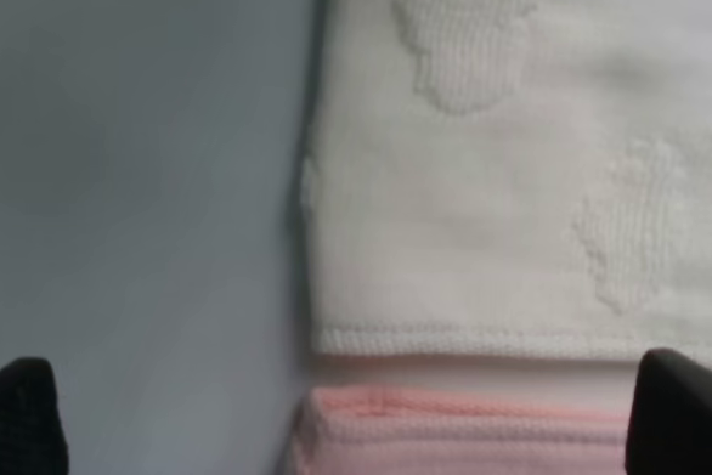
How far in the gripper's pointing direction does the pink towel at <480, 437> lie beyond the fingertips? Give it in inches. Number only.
1.2
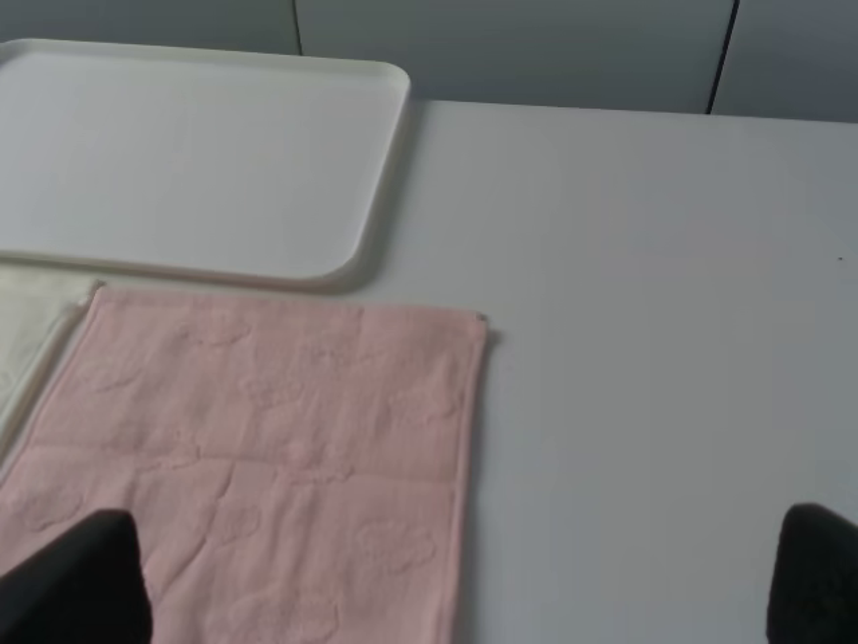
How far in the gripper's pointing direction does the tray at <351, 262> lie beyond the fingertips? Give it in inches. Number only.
15.1
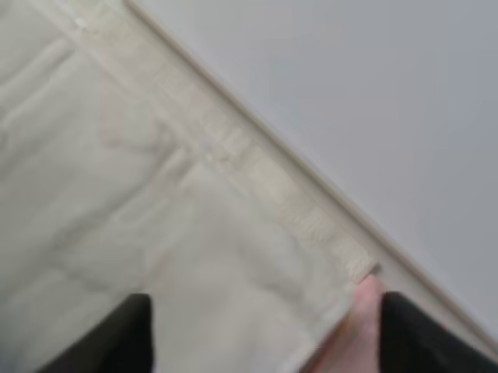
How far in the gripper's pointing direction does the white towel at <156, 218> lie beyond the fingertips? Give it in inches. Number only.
3.1
